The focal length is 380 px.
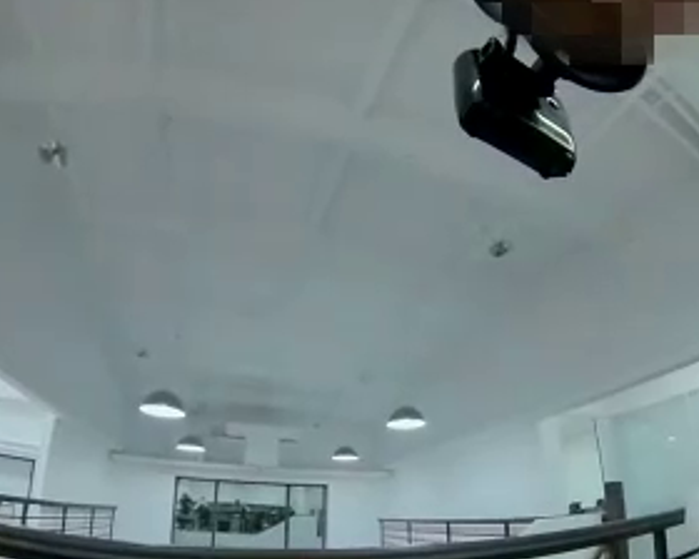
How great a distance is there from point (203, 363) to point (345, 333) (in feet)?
7.51

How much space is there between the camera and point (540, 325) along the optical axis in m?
3.88

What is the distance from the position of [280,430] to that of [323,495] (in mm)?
1406

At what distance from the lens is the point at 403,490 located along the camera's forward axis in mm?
6149

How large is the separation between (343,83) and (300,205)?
3.682 ft

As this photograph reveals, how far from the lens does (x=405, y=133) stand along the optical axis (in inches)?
106.69

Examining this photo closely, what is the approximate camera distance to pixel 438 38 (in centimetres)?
214.9

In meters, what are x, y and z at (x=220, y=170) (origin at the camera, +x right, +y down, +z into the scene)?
(-0.999, -0.875, 2.986)

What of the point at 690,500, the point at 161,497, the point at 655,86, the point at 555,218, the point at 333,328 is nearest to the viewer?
the point at 690,500

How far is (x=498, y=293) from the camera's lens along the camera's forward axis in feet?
13.62

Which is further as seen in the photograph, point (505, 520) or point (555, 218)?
point (505, 520)

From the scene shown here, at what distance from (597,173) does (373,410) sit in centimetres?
545.8

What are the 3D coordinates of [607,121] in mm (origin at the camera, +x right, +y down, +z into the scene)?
(1768, -1215, 2370)

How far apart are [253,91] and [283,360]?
385.0cm

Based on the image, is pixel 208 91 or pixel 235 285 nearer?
pixel 208 91

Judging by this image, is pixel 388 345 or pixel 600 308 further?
pixel 388 345

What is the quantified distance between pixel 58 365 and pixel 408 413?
172.20 inches

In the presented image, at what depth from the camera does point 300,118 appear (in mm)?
2633

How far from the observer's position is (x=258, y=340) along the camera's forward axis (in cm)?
501.5

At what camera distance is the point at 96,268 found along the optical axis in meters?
3.78

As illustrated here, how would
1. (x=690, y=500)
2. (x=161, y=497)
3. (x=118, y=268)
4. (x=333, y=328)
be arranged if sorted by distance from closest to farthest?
(x=690, y=500) → (x=118, y=268) → (x=333, y=328) → (x=161, y=497)

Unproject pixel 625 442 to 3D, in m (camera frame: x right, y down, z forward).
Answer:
(3.826, 2.063, 4.091)

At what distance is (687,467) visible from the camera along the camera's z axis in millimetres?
3174
